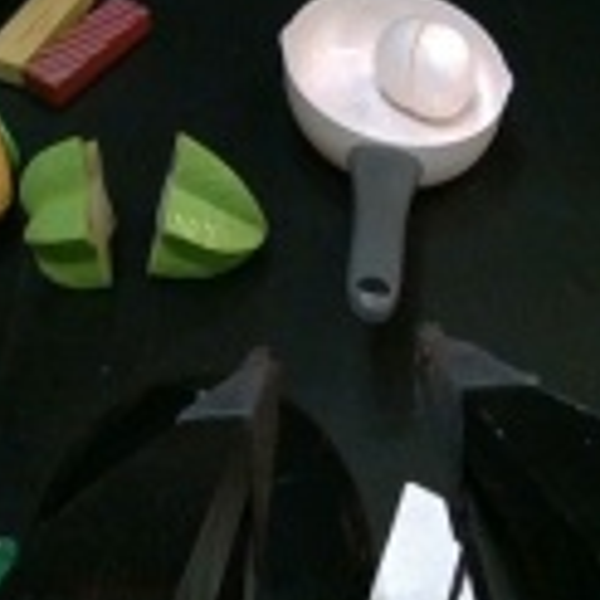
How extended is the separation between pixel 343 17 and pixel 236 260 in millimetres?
155

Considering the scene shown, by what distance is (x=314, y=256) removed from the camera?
355 millimetres

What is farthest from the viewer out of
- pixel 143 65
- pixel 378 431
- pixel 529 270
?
pixel 143 65

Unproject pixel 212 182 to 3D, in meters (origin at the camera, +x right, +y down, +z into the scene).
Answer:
(-0.037, -0.037, 0.326)

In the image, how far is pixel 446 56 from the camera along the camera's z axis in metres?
0.39

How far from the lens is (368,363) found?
1.053 ft

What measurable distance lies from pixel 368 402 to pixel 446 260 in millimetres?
77

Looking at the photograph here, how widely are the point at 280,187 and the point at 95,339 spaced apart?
0.362ft

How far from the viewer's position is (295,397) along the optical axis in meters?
0.31

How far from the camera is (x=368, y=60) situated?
1.416 ft

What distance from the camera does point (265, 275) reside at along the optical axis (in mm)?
345

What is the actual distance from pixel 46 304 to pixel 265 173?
117mm

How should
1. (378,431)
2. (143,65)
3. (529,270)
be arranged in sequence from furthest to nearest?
(143,65), (529,270), (378,431)

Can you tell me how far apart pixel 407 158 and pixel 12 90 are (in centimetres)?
21.4

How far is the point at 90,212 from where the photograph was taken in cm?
31.4

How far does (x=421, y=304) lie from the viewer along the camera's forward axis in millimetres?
342

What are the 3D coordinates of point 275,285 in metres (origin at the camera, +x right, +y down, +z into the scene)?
(-0.011, -0.005, 0.343)

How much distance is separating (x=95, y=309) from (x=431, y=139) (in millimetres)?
185

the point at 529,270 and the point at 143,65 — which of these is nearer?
the point at 529,270

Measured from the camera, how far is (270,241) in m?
0.36

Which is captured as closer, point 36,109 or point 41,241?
point 41,241

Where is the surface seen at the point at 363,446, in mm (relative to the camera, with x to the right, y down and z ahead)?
(25, 42, 298)
